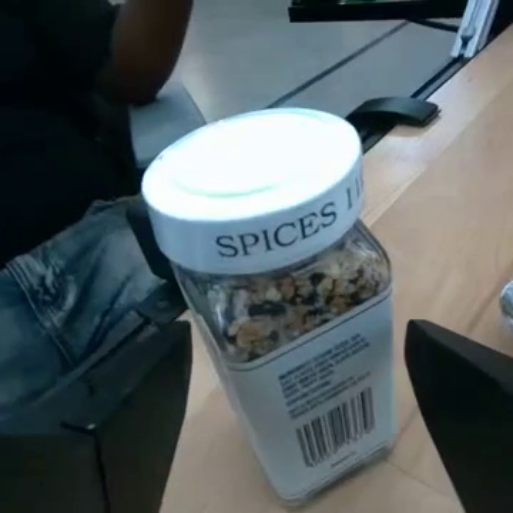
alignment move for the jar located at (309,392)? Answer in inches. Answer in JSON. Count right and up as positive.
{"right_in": 0.1, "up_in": -0.4}

